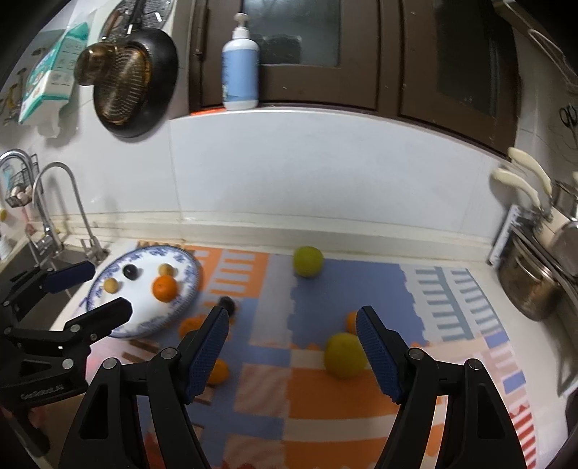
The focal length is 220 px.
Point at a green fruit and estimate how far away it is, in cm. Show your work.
Location: (307, 258)
Edge pixels: (308, 246), (308, 277)
Apparent span = 277 − 246 = 31 px
Real span ≈ 4.8 cm
Depth = focal length × real span ÷ apparent span = 220 × 4.8 ÷ 31 = 34.1 cm
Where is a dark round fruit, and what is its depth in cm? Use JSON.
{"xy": [131, 272], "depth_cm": 31.0}
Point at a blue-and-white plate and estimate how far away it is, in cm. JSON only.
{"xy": [151, 313], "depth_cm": 26.5}
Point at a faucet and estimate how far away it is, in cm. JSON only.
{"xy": [101, 254], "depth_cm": 37.6}
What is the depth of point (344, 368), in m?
0.196
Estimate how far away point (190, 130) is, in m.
0.314
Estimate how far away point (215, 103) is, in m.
0.344
